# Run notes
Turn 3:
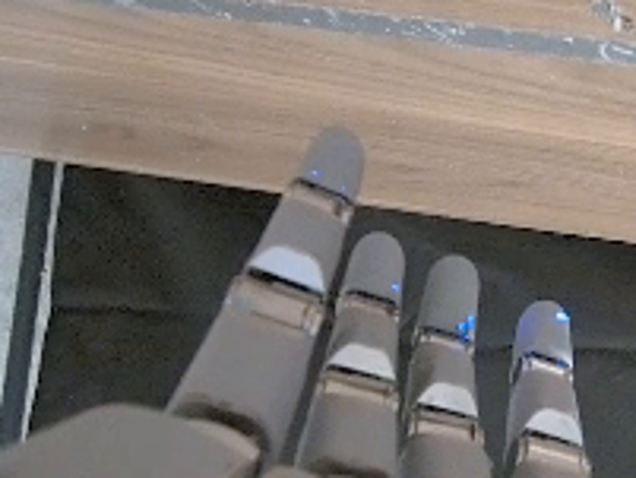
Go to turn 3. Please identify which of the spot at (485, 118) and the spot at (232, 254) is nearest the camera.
the spot at (485, 118)
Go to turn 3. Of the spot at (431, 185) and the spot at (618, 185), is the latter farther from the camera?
no
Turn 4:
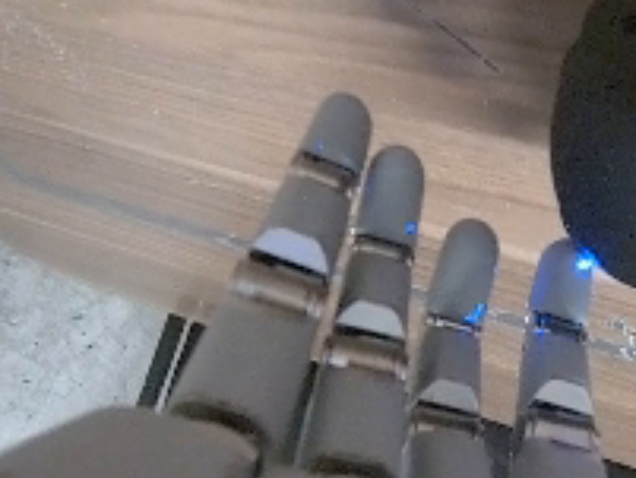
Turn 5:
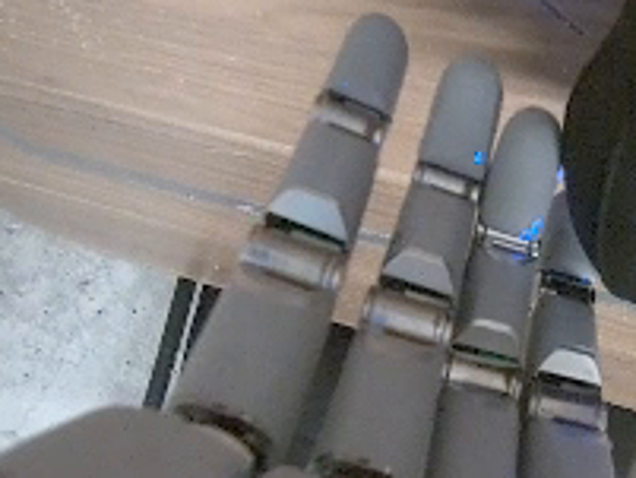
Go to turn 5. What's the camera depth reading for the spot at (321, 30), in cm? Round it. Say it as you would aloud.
twenty-four centimetres
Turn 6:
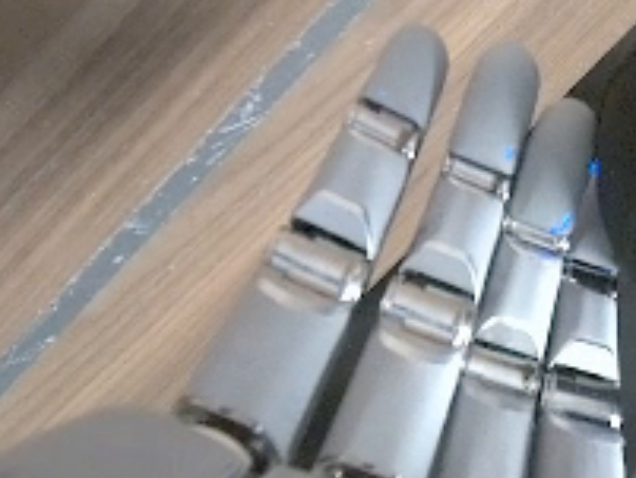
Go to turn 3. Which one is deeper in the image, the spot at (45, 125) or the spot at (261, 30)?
the spot at (45, 125)
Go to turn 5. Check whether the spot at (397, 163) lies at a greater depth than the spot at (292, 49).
yes
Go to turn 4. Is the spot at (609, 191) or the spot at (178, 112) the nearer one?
the spot at (609, 191)
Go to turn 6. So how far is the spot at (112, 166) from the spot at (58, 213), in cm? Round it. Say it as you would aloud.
two centimetres
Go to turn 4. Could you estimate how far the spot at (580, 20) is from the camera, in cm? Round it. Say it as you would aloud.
seventeen centimetres
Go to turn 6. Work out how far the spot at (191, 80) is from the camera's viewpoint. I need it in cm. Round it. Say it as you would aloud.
twenty-seven centimetres
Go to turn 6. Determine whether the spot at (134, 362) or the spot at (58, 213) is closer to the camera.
the spot at (58, 213)
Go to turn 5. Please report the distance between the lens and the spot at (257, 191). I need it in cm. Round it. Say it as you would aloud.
forty-one centimetres
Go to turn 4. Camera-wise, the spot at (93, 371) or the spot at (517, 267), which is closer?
the spot at (517, 267)
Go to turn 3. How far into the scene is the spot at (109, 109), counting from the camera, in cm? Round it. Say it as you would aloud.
fifty-nine centimetres
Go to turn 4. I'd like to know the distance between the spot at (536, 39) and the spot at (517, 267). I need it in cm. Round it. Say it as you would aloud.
fourteen centimetres
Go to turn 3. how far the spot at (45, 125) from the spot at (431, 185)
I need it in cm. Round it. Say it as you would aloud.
thirty centimetres
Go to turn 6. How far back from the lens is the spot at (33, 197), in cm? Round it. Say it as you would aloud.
twenty-seven centimetres
